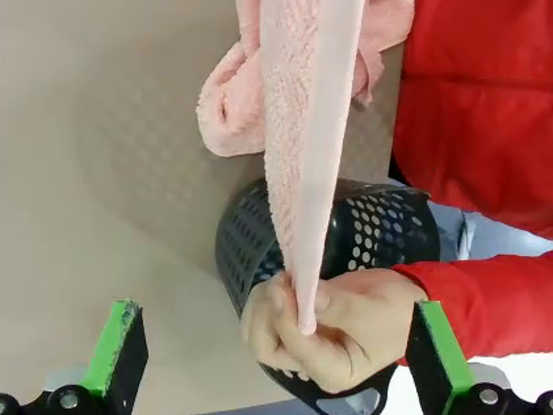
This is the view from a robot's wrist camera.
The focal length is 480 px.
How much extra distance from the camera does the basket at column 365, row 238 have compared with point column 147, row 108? About 3.7 inches.
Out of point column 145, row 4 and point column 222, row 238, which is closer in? Point column 145, row 4.
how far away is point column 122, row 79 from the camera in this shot About 20.7 inches.
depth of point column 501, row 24 About 19.6 inches.
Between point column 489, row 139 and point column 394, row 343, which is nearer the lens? Point column 394, row 343.
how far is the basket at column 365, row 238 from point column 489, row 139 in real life About 8.3 inches.
